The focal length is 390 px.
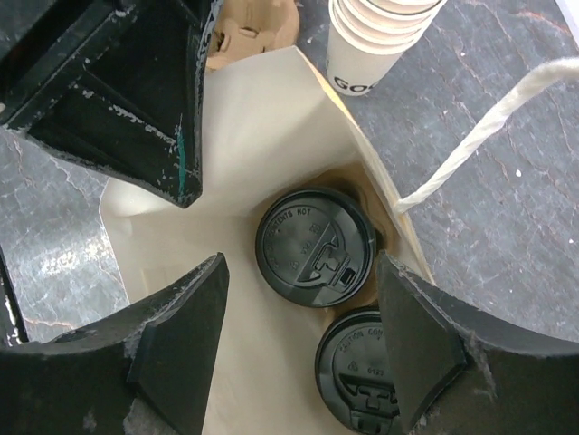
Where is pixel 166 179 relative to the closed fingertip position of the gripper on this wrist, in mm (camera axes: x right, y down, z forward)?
(-56, -33, 17)

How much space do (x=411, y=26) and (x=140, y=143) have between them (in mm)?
246

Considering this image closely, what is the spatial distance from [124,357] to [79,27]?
86mm

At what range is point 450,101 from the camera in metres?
0.453

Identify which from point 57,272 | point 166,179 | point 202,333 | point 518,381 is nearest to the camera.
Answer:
point 518,381

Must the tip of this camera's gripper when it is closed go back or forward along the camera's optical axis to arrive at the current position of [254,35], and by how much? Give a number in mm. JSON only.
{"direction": "forward", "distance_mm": 263}

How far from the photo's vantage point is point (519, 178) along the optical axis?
0.444 m

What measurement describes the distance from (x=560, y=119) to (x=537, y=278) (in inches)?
7.79

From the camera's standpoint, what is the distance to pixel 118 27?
109mm

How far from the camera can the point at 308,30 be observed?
455 millimetres

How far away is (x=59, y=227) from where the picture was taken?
1.329ft

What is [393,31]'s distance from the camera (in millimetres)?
302

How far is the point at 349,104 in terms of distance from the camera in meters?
0.445

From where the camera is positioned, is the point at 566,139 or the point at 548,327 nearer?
the point at 548,327

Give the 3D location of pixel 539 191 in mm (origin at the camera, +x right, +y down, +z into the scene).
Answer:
(294, -30, 443)

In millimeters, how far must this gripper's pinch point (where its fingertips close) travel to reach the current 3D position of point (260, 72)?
89

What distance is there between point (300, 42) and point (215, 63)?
0.126 metres

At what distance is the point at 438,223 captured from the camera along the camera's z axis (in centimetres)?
43.0

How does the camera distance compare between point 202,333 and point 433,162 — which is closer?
point 202,333

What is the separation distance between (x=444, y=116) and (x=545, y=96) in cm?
13.6

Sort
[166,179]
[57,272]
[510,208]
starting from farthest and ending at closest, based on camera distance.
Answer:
[510,208]
[57,272]
[166,179]

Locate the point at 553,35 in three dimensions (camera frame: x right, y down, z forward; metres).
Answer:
(0.333, -0.229, 0.476)

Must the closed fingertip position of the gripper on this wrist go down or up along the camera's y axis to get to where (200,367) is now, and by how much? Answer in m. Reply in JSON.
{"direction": "down", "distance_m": 0.025}

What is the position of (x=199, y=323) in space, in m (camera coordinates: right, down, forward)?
(-0.025, 0.030, 0.112)

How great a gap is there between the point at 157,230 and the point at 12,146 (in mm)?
324

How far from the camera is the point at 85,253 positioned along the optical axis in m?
0.403

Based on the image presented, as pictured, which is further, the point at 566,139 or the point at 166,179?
the point at 566,139
